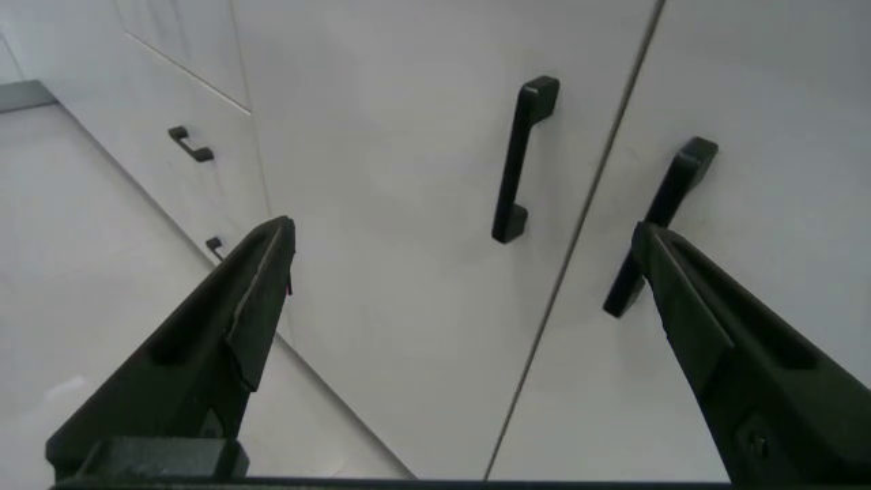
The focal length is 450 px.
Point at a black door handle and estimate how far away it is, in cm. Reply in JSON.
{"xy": [539, 90], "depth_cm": 21.6}
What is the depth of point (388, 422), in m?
0.568
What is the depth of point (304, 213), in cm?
47.7
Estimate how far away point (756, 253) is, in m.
0.202
